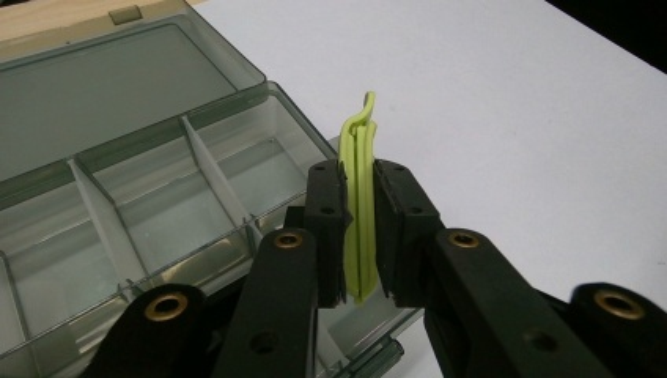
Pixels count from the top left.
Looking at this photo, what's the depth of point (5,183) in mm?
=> 130 mm
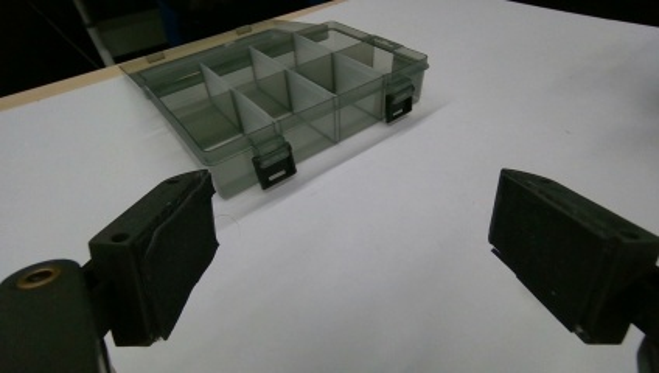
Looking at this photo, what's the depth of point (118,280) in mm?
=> 63 mm
